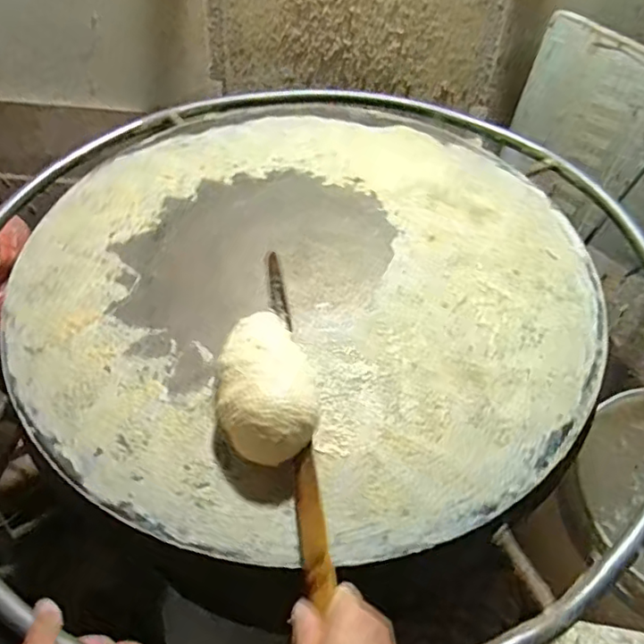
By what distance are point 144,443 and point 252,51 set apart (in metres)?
0.758

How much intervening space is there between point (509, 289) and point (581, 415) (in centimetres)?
15.7

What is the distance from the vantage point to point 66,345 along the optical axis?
1.927ft

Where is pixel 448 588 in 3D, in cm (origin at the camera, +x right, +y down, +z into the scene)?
(12.5, 26.3, 58.3)

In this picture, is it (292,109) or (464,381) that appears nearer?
(464,381)

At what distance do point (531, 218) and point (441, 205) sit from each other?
0.353ft

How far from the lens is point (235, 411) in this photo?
48.7 cm

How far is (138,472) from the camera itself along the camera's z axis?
1.657ft

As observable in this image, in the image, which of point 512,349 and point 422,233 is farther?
point 422,233

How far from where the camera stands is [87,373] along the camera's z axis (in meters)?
0.564

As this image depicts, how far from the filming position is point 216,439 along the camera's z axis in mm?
518

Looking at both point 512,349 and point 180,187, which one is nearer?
point 512,349

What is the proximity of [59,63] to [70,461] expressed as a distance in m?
0.874

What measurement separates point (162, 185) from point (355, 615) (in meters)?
0.556

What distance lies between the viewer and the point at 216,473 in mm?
507

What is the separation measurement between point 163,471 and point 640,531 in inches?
16.28

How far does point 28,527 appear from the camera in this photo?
123.3 centimetres

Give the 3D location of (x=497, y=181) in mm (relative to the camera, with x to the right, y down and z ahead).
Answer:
(224, -180, 756)

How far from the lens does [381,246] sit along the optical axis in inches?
26.71

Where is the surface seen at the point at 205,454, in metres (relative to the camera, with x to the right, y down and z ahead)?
(-0.102, 0.116, 0.514)

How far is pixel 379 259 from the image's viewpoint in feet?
2.186

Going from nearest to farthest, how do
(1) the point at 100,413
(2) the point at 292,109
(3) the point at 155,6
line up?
1. (1) the point at 100,413
2. (2) the point at 292,109
3. (3) the point at 155,6

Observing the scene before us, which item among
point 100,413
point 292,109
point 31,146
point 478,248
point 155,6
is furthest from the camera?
point 31,146
